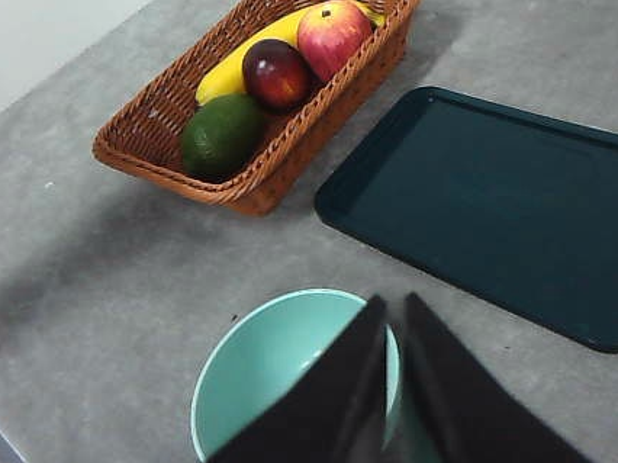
Measured against the teal bowl @ (x=274, y=343), does the dark green tray @ (x=565, y=222) sit left or right in the frame?
Right
Toward the teal bowl @ (x=274, y=343), does the dark green tray @ (x=565, y=222) need to move up or down in the image?
Down
